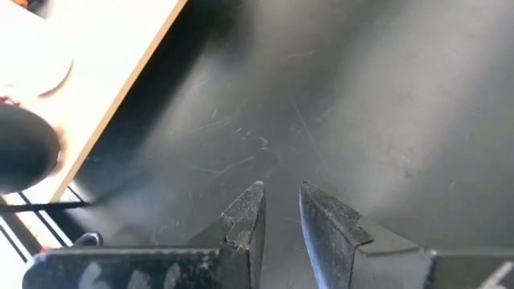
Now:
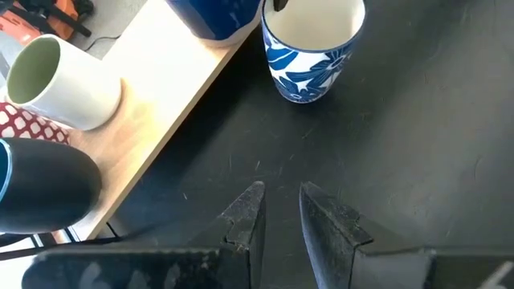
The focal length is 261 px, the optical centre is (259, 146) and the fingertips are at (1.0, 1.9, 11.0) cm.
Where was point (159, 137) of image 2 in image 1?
[106, 107]
